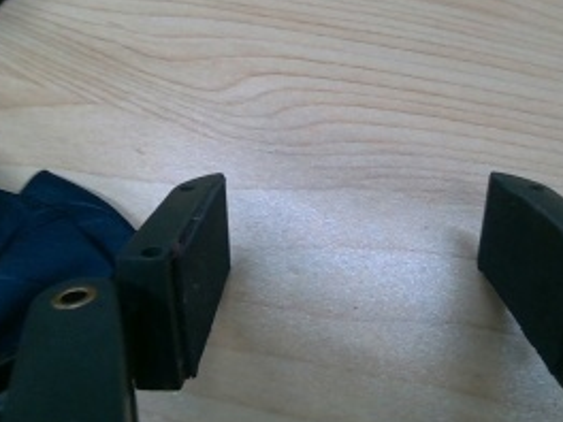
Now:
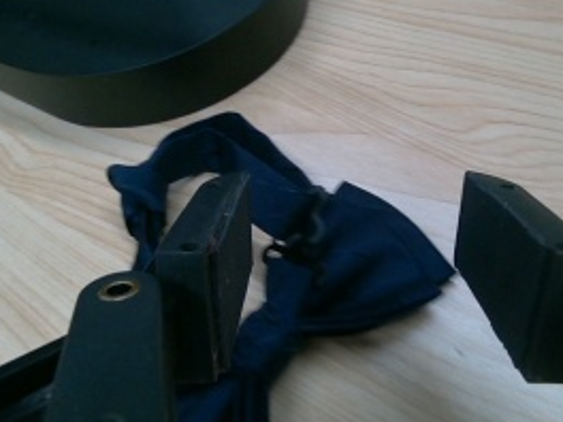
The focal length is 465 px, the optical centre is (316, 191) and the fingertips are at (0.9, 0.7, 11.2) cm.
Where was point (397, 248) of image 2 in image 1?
[94, 257]
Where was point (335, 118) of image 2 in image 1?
[55, 85]
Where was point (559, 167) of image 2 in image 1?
[332, 124]
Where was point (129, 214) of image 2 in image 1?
out of view
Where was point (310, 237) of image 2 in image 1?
out of view
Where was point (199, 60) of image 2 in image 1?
out of view
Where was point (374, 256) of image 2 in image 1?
[55, 276]
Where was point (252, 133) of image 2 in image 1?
out of view
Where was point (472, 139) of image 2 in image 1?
[228, 99]
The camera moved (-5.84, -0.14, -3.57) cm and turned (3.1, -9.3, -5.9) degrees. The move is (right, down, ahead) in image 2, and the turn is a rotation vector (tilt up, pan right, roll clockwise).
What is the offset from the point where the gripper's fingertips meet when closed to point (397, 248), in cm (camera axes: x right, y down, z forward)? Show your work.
In image 1: (94, 257)
Lens distortion: small
Without the rotation = (94, 257) rotated by (-3.1, 9.3, 5.9) degrees = (173, 260)
Disparity in x = 173 − 397 = -224 px
Pixels from centre = 173 − 316 = -143 px
Depth = (focal length × move right − pixels from centre × move ahead) / disparity = (465 × (-5.84) − (-143) × (-3.57)) / (-224) = (-2715.6 − 510.51) / (-224) = -3226.11 / (-224) = 14.4 cm
Right of the camera = (x − centre x) × depth / focal length = (397 − 316) × 14.4 / 465 = 2.5 cm
Down from the camera = (y − centre y) × depth / focal length = (248 − 191) × 14.4 / 465 = 1.8 cm
From the fingertips = (right, down, depth) − fingertips = (2.5, 1.8, 14.4) − (0.9, 0.7, 11.2) = (1.6, 1.1, 3.2) cm
Would closing now pinch that exact spot? no
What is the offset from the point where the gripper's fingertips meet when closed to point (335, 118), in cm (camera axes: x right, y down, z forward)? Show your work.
In image 1: (55, 85)
Lens distortion: small
Without the rotation = (55, 85) rotated by (-3.1, 9.3, 5.9) degrees = (159, 97)
Disparity in x = 159 − 335 = -176 px
Pixels from centre = 159 − 316 = -157 px
Depth = (focal length × move right − pixels from centre × move ahead) / disparity = (465 × (-5.84) − (-157) × (-3.57)) / (-176) = (-2715.6 − 560.49) / (-176) = -3276.09 / (-176) = 18.6 cm
Right of the camera = (x − centre x) × depth / focal length = (335 − 316) × 18.6 / 465 = 0.8 cm
Down from the camera = (y − centre y) × depth / focal length = (118 − 191) × 18.6 / 465 = -2.9 cm
From the fingertips = (right, down, depth) − fingertips = (0.8, -2.9, 18.6) − (0.9, 0.7, 11.2) = (-0.1, -3.6, 7.4) cm
Would closing now pinch that exact spot? no
